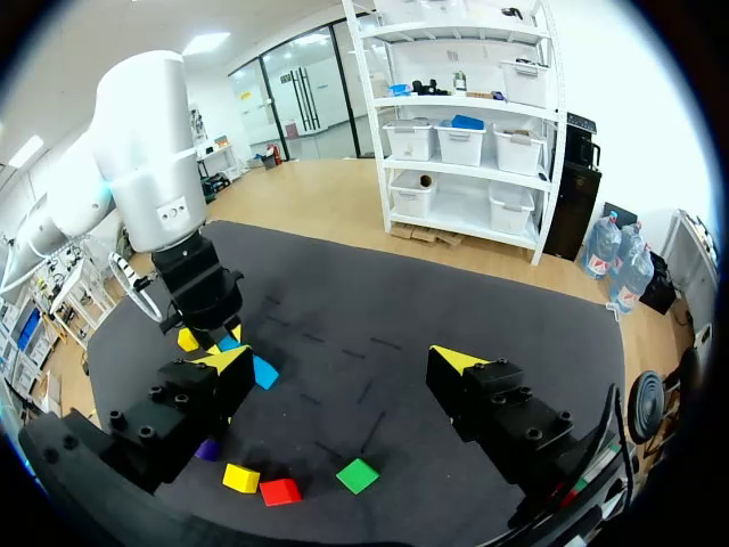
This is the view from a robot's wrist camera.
**Depth to the point at (545, 201), please. [centimetres]**
approximately 108.5 centimetres

**Can you tell how far the point at (160, 140) is from the camera? [centimetres]**
approximately 13.5 centimetres

**What distance is there between the point at (160, 140) and the point at (259, 98)? [centimetres]**
approximately 441.2 centimetres

